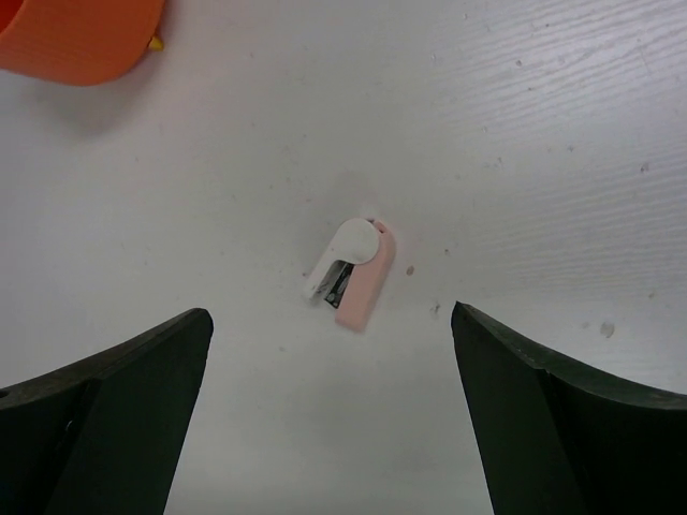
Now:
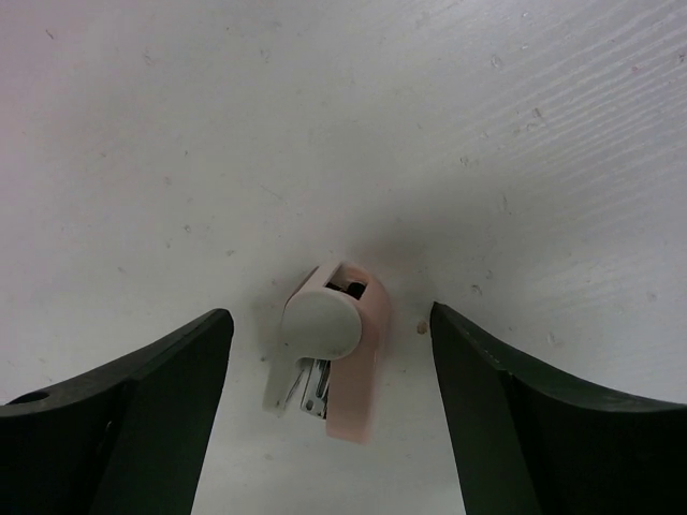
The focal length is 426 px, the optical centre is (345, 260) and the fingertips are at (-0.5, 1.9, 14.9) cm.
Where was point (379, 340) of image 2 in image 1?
[385, 266]
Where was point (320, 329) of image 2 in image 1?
[354, 243]
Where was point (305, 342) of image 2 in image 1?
[343, 249]
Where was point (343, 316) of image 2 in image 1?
[369, 238]
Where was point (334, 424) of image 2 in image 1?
[342, 313]
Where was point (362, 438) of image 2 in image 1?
[360, 329]
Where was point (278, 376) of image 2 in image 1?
[319, 270]
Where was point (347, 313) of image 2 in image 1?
[373, 236]
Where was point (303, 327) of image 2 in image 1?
[345, 240]
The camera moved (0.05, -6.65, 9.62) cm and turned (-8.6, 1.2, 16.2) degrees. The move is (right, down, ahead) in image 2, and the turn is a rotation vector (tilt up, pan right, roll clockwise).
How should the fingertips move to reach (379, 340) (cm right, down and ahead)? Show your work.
Same point in image 1: (385, 266)
Lens distortion: small
Without the rotation = (385, 266) rotated by (8.6, -1.2, -16.2) degrees = (368, 192)
Parallax in y = 192 - 340 = -148 px
Pixels from centre = 192 - 260 = -68 px
Depth = (focal length * move down - pixels from centre * move ahead) / parallax = (426 * (-6.65) - (-68) * 9.62) / (-148) = (-2832.9 - (-654.16)) / (-148) = -2178.74 / (-148) = 14.7 cm
Right of the camera = (x - centre x) * depth / focal length = (379 - 345) * 14.7 / 426 = 1.2 cm
Down from the camera = (y - centre y) * depth / focal length = (340 - 260) * 14.7 / 426 = 2.8 cm
Offset = (right, down, depth) - fingertips = (1.2, 2.8, 14.7) - (-0.5, 1.9, 14.9) = (1.7, 0.9, -0.2) cm
Would closing now pinch that exact spot? yes
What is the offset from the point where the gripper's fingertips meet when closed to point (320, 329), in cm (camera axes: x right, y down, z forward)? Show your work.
Same point in image 1: (354, 243)
Lens distortion: small
Without the rotation = (354, 243) rotated by (8.6, -1.2, -16.2) degrees = (331, 178)
Parallax in y = 178 - 329 = -151 px
Pixels from centre = 178 - 260 = -82 px
Depth = (focal length * move down - pixels from centre * move ahead) / parallax = (426 * (-6.65) - (-82) * 9.62) / (-151) = (-2832.9 - (-788.84)) / (-151) = -2044.06 / (-151) = 13.5 cm
Right of the camera = (x - centre x) * depth / focal length = (320 - 345) * 13.5 / 426 = -0.8 cm
Down from the camera = (y - centre y) * depth / focal length = (329 - 260) * 13.5 / 426 = 2.2 cm
Offset = (right, down, depth) - fingertips = (-0.8, 2.2, 13.5) - (-0.5, 1.9, 14.9) = (-0.3, 0.3, -1.4) cm
Would closing now pinch that exact spot? yes
